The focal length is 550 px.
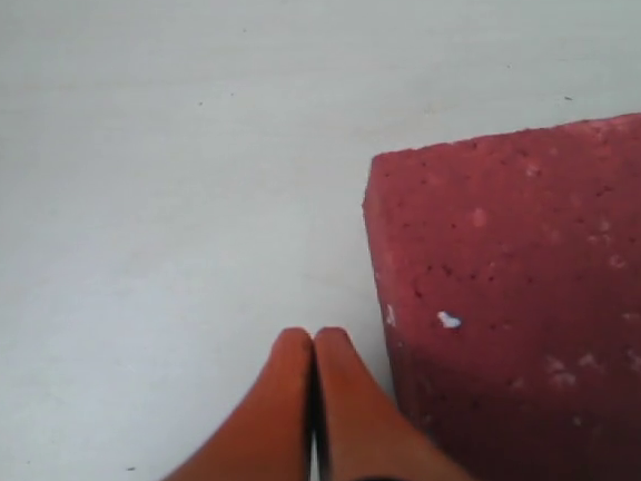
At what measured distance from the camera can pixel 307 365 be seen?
9.8cm

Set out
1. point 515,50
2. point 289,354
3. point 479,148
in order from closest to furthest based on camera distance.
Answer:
point 289,354, point 479,148, point 515,50

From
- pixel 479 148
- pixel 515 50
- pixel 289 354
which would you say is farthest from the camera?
pixel 515 50

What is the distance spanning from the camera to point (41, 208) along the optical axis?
0.563 ft

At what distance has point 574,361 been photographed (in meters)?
0.110

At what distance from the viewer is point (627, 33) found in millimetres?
192

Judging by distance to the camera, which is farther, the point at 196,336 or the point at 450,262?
the point at 196,336

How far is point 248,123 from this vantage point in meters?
0.180

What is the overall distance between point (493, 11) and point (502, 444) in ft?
0.487

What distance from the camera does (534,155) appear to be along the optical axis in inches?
4.81

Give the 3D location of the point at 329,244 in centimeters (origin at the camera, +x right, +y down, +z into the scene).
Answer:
(0.3, 0.1, 17.2)

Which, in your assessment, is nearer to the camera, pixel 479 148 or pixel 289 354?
pixel 289 354

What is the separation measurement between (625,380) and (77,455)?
140 mm

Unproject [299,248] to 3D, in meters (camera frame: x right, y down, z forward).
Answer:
(-0.006, 0.003, 0.171)

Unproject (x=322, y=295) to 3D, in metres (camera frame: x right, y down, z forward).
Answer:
(0.000, 0.017, 0.168)

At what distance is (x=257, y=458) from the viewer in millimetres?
71

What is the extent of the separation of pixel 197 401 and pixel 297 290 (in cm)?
4.3

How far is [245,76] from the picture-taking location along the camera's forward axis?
184mm

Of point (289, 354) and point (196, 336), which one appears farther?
point (196, 336)

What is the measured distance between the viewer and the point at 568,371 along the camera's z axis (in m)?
0.110

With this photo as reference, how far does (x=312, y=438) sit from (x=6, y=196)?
0.131m

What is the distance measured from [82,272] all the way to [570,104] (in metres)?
0.166

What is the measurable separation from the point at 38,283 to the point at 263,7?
11.8cm
